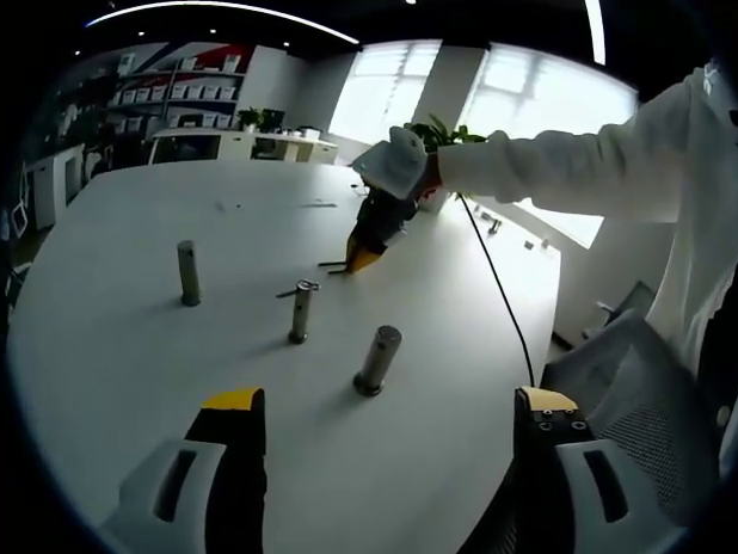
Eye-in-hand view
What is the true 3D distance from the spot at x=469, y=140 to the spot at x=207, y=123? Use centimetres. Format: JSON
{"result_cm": 505.6}

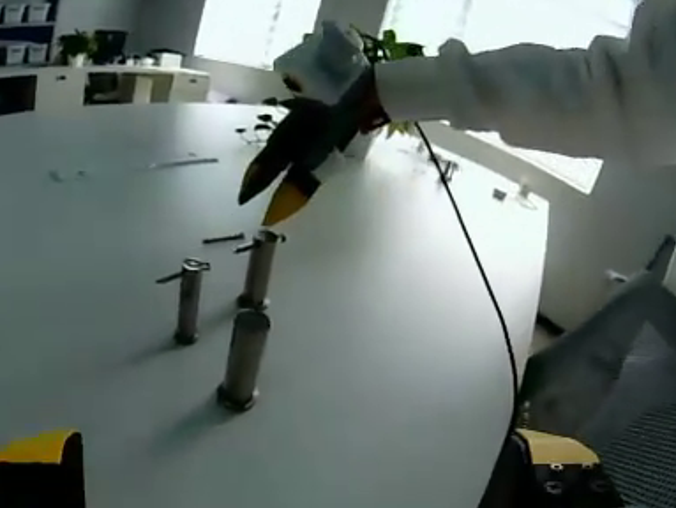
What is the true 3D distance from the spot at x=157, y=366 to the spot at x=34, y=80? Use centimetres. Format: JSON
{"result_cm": 294.6}

